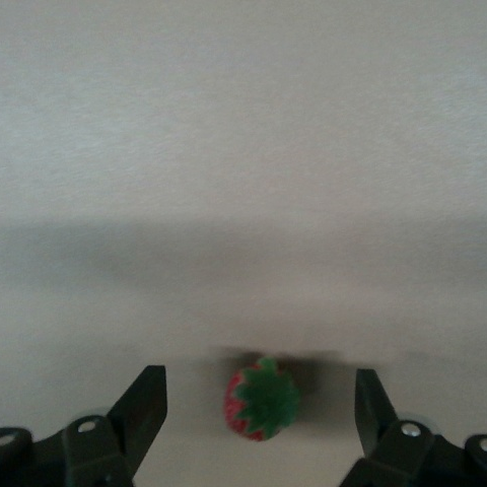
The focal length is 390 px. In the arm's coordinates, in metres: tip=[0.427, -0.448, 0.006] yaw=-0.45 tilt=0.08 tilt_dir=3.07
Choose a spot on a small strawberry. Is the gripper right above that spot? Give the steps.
Small strawberry: pixel (261, 400)
Going straight down, the gripper lands at: (260, 396)
Offset right in the image ≈ 0.001 m
Offset up in the image ≈ 0.003 m
Image right, in the arm's axes = (cos(yaw), sin(yaw)) = (cos(-0.45), sin(-0.45)) = (0.900, -0.435)
Image up, in the arm's axes = (-sin(yaw), cos(yaw)) = (0.435, 0.900)
Move = offset right * image right + offset up * image up = 0.001 * (0.900, -0.435) + 0.003 * (0.435, 0.900) = (0.002, 0.002) m
Target = tip + move = (0.427, -0.448) + (0.002, 0.002) = (0.429, -0.446) m
Distance to move = sqrt(0.002^2 + 0.002^2) = 0.003 m
Lined up (within 0.02 m)? 0.003 < 0.02, so yes
